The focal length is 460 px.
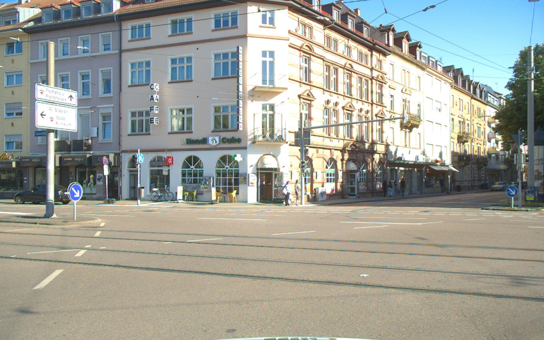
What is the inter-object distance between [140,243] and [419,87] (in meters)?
52.1

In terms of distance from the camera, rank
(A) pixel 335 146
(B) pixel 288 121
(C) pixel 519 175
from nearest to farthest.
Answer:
(C) pixel 519 175 < (B) pixel 288 121 < (A) pixel 335 146

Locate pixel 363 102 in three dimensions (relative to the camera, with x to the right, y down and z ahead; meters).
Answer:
(8.55, -6.03, 44.91)

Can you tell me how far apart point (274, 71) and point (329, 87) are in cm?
760

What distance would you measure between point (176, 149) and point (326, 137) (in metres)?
12.7

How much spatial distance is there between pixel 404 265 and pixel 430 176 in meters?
62.9

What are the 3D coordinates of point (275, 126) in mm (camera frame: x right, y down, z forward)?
(-95, -2879, 34052)

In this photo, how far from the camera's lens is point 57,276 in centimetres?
703

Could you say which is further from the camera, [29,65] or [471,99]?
[471,99]

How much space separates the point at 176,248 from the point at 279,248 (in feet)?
7.27

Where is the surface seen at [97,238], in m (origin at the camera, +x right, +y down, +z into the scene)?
(-4.50, 1.72, 11.52)

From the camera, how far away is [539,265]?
7750 mm

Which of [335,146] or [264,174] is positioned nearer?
[264,174]

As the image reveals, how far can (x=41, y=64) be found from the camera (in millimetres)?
40541

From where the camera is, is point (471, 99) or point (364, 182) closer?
point (364, 182)

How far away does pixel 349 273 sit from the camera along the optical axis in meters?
7.21

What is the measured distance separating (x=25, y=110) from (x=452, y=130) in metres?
55.2

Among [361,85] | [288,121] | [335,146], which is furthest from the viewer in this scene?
[361,85]

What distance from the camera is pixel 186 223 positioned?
51.4ft

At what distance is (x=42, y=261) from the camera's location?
28.0 feet

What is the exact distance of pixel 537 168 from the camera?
3374cm

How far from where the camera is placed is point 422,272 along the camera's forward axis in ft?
24.0

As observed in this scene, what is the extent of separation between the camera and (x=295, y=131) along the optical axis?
35.1 meters
